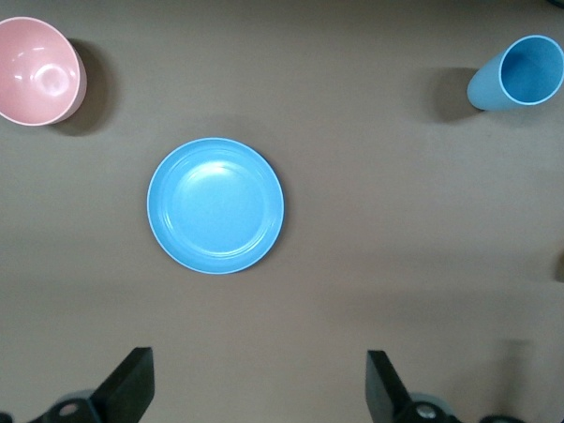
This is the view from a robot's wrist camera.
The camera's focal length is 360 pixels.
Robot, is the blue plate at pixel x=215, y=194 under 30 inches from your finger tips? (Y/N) Y.
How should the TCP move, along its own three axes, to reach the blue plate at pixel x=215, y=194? 3.6 inches left, 2.5 inches up, 15.1 inches forward.
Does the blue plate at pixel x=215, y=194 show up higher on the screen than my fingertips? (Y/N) Y.
